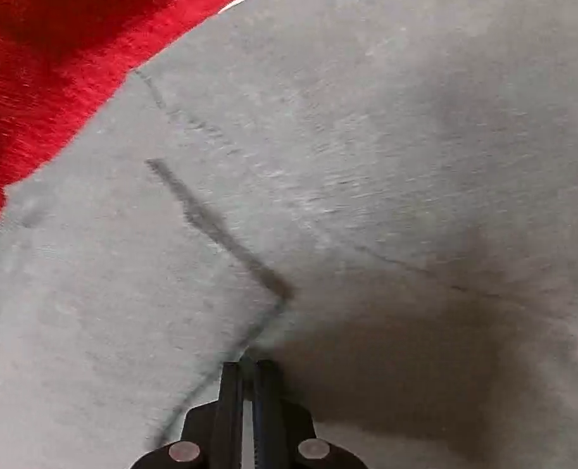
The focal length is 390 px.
Q1. Compute the norm of the vector from the point at (537, 62) to the point at (130, 329). Answer in centimetres.
A1. 19.7

Q2. The point at (516, 273) closer than 20 centimeters to the lens?
A2. Yes.

Q3. Looking at this photo, what's the depth of the point at (421, 16)? Answer in centimetres.
A3. 12.5

Q4. What's the distance to the point at (127, 166) from the camera position? Answer in centimetres.
A4. 17.1

